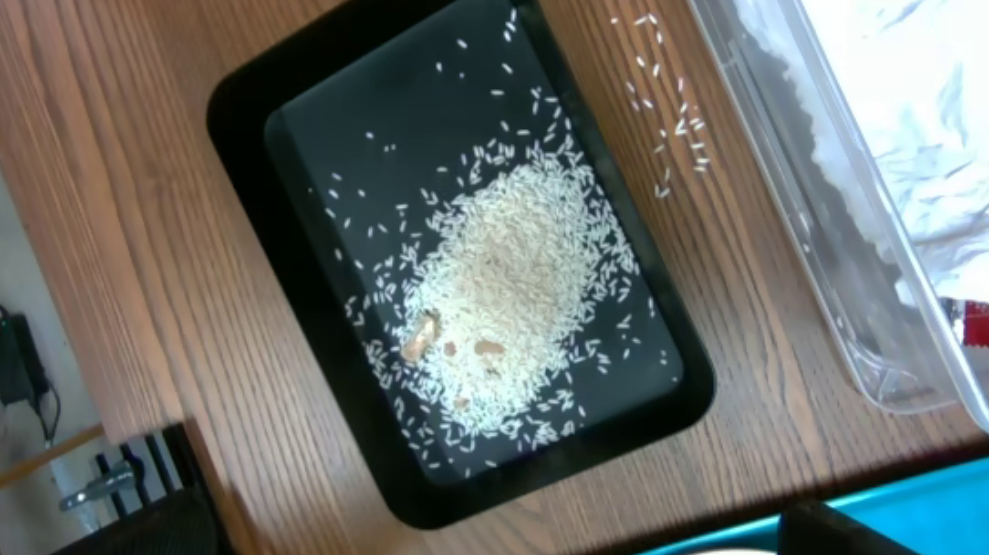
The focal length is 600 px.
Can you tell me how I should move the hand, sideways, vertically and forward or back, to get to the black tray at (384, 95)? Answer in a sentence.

Head 2.6 inches to the left, 1.4 inches up and 11.5 inches forward.

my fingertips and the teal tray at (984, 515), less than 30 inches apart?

Yep.

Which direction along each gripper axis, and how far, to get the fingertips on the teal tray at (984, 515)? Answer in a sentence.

Using the gripper's own axes, the move from the fingertips to the teal tray at (984, 515) is 10.0 inches to the right, 6.2 inches down and 6.3 inches forward.

